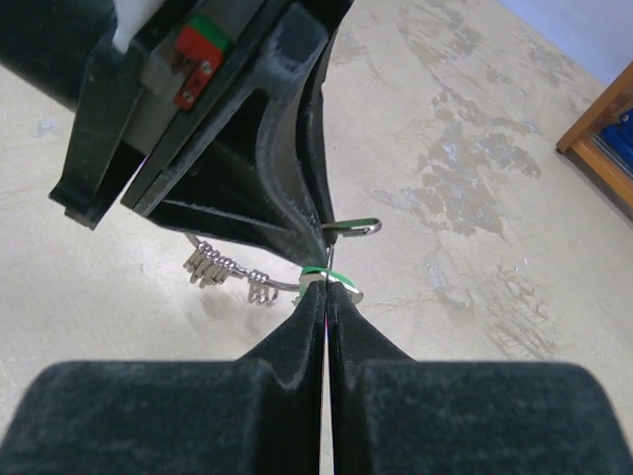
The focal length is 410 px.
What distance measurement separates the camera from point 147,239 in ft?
0.968

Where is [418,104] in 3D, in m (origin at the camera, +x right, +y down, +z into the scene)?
(0.100, -0.131, 0.400)

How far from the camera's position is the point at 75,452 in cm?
3.0

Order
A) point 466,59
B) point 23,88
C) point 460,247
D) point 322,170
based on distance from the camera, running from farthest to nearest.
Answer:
point 466,59 > point 23,88 > point 460,247 > point 322,170

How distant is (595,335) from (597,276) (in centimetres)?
5.3

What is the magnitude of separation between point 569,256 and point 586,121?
121 mm

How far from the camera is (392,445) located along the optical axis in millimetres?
30

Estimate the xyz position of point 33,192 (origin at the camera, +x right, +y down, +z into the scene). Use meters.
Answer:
(-0.206, -0.033, 0.302)

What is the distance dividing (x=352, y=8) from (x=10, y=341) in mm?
447

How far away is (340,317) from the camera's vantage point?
0.105 meters

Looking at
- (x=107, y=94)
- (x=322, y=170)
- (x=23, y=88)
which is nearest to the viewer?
(x=107, y=94)

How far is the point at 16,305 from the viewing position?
26.3cm

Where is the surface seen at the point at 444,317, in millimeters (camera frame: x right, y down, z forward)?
(94, 59, 295)

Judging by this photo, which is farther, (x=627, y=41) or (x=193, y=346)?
(x=627, y=41)

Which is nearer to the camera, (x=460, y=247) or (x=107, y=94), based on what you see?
(x=107, y=94)

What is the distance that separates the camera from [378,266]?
308 mm

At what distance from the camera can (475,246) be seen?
32.8 cm

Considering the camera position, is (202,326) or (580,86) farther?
(580,86)

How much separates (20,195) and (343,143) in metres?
0.252

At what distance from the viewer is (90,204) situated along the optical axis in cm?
13.0

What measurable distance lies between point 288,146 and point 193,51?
49 mm

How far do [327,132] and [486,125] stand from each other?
0.162 m

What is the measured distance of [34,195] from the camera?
0.301 metres
